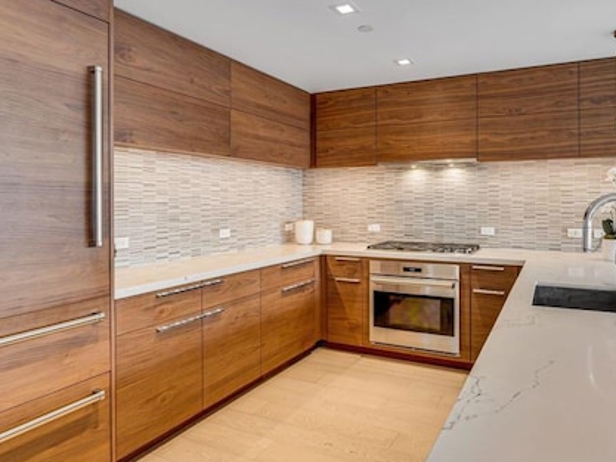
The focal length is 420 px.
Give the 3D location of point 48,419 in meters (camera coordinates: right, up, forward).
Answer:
(-0.95, -0.70, 1.80)

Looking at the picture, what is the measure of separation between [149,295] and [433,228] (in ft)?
7.76

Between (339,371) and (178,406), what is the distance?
1213 millimetres

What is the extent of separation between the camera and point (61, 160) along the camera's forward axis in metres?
1.82

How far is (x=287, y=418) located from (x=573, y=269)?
1868 mm

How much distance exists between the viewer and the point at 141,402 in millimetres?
2239

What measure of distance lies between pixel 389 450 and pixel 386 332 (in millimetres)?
1210

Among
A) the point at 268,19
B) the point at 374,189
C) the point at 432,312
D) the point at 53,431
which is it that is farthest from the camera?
the point at 374,189

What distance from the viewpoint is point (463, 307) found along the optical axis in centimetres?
302

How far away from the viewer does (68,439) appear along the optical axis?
1.92 metres

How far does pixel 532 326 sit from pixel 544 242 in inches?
90.8

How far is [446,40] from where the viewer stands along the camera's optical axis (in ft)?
8.16

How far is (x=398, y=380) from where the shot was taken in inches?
119

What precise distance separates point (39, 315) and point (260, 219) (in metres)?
2.14

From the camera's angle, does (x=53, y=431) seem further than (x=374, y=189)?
No

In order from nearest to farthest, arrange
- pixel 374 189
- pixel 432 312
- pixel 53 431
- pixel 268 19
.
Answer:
1. pixel 53 431
2. pixel 268 19
3. pixel 432 312
4. pixel 374 189

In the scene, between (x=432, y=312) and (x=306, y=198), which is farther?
(x=306, y=198)

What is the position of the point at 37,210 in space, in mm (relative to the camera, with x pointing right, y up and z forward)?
(-985, 84, 1754)

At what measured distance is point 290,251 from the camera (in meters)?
3.48

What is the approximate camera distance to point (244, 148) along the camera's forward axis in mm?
3136

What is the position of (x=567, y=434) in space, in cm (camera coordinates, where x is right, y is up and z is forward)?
(41, -32, 62)

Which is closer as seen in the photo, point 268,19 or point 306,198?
point 268,19

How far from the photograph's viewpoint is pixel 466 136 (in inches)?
124
